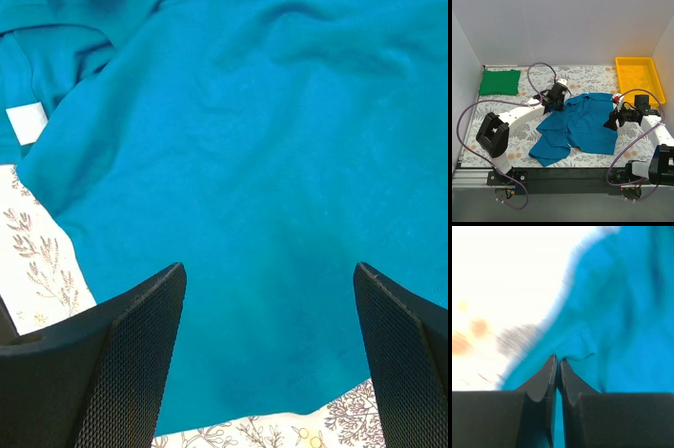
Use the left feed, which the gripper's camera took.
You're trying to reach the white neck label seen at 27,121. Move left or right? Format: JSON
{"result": "left"}
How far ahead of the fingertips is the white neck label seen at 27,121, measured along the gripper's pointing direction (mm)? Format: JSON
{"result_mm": 150}
